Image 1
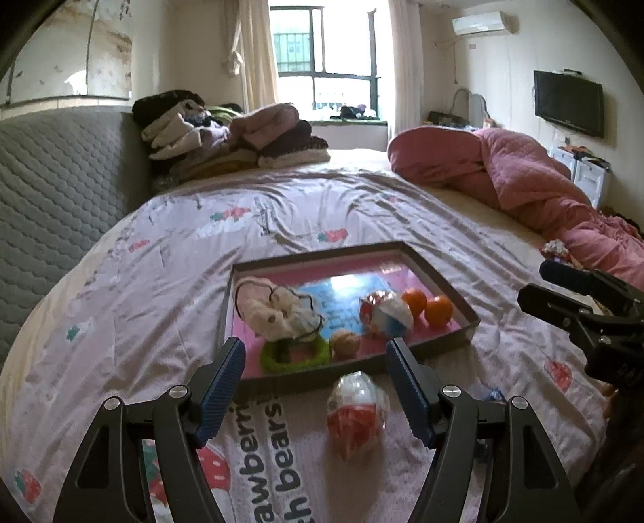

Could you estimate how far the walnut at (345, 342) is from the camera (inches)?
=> 10 inches.
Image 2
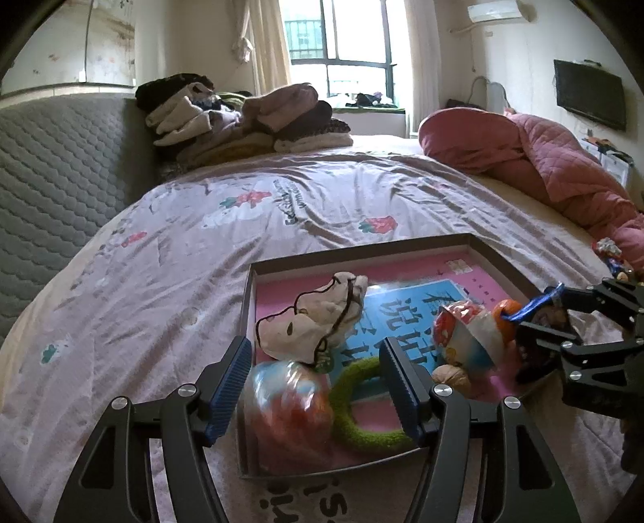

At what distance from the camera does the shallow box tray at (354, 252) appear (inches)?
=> 12 inches.
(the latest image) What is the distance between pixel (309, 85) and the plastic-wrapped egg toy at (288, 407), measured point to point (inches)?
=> 49 inches.
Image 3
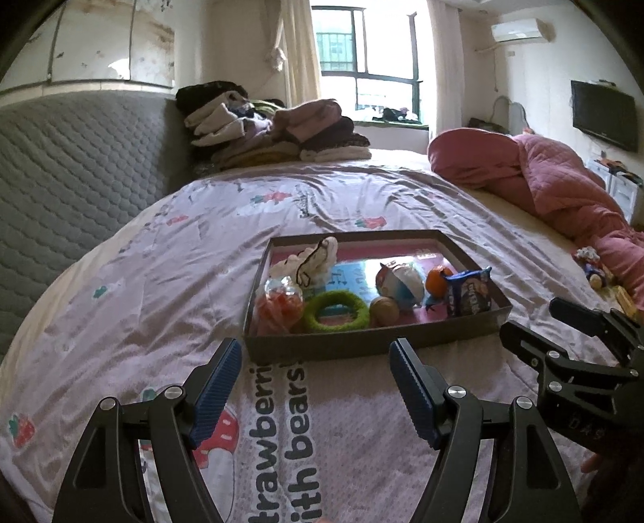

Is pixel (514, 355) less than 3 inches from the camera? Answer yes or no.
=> No.
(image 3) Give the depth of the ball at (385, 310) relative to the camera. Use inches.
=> 10 inches.
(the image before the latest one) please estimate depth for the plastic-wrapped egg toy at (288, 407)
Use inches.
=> 4 inches.
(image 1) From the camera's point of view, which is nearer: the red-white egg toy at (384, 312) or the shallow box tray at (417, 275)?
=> The red-white egg toy.
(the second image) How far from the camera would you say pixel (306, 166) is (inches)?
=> 28 inches.
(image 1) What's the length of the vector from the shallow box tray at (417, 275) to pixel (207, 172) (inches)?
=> 46 inches.
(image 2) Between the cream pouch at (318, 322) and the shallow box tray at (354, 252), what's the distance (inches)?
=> 6 inches.
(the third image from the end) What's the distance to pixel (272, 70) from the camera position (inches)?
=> 77 inches.
